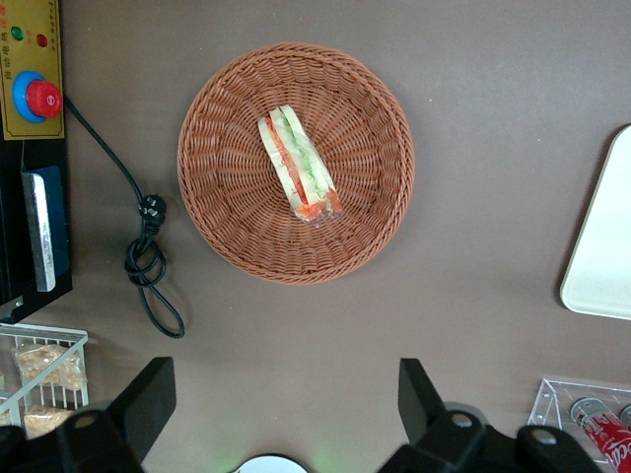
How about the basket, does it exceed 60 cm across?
no
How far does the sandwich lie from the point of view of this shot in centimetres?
Close to 42.6 cm.
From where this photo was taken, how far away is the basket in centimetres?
Its depth is about 51.1 cm.
